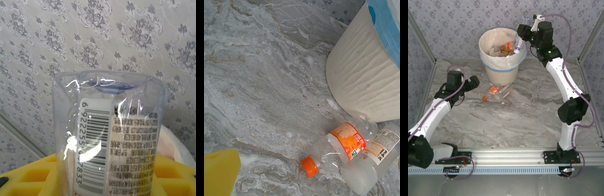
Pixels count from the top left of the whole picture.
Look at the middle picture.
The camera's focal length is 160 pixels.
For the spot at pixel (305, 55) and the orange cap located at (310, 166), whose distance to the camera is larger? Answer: the spot at pixel (305, 55)
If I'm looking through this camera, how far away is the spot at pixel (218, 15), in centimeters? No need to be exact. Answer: 32 centimeters
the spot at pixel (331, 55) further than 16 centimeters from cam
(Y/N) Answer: Y
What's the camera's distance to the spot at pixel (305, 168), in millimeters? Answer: 253 millimeters
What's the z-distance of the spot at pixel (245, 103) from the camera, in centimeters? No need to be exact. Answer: 28 centimeters
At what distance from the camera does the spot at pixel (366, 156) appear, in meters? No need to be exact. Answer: 0.27 meters
